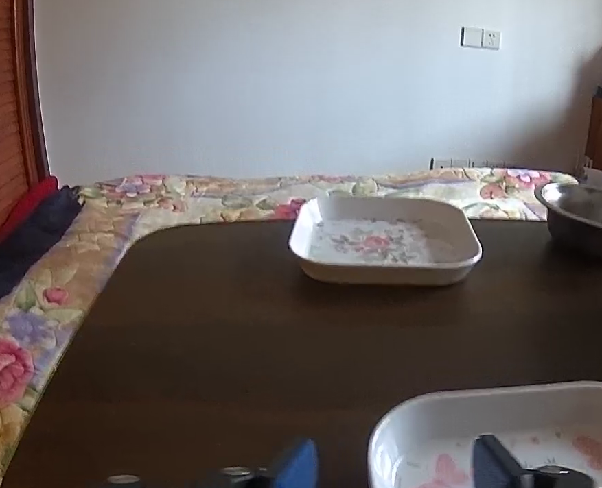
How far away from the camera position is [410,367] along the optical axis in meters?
0.275

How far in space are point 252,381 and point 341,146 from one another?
6.236 feet

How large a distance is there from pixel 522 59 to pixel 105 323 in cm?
208.9

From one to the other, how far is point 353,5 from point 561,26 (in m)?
0.882

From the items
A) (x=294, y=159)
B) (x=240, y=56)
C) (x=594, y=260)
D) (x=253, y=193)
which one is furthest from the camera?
(x=294, y=159)

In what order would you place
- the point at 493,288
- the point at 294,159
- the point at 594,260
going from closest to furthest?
the point at 493,288 → the point at 594,260 → the point at 294,159

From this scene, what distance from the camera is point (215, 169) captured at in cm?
212.6

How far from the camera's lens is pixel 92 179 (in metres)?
2.111

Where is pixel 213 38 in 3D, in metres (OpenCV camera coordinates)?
(-0.373, -0.822, 1.911)

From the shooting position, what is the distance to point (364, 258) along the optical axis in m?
0.394

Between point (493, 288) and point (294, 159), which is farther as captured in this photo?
point (294, 159)

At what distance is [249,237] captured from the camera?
1.476ft

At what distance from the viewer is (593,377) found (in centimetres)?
25.3

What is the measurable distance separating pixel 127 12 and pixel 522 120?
5.624 ft

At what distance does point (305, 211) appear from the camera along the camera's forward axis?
0.449 metres

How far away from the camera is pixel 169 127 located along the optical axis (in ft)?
6.729

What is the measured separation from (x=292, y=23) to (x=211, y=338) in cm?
183.5

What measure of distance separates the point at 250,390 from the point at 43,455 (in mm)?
119

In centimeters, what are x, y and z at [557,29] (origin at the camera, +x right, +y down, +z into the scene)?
(102.6, -97.0, 186.9)

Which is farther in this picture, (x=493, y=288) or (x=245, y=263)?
(x=245, y=263)

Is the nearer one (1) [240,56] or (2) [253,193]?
(2) [253,193]

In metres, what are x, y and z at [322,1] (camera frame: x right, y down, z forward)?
(0.042, -0.960, 1.859)

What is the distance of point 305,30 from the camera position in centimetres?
190.9
